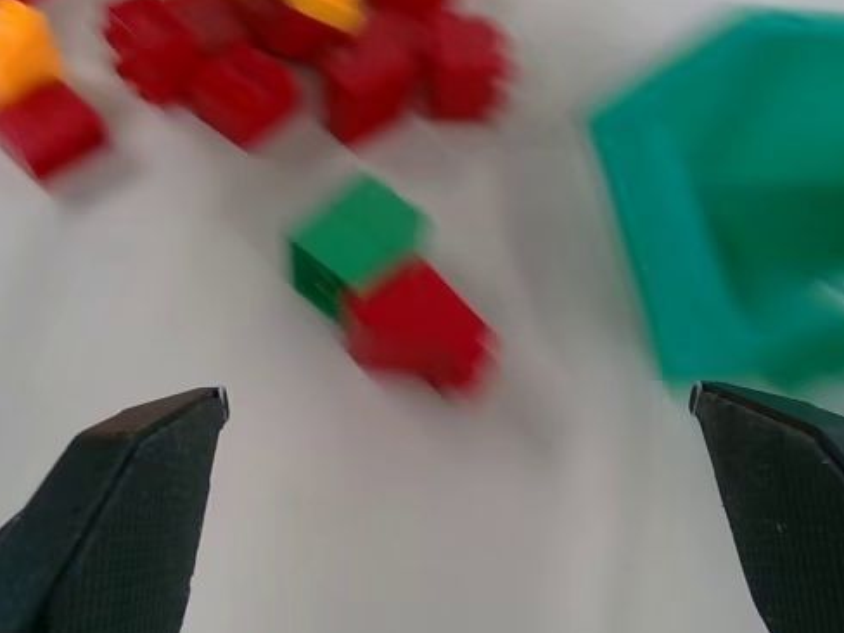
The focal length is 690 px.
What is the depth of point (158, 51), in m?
0.240
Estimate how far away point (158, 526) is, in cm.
7.7
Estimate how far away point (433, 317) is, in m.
0.208
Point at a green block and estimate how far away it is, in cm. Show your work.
Location: (369, 230)
Opposite edges: (297, 291), (404, 200)
Size in pixels = sqrt((404 - 297)^2 + (291 - 200)^2) = 140 px
Real size: about 4.7 cm
Distance from the camera = focal length * real size / size in pixels = 690 * 4.7 / 140 = 23.2 cm
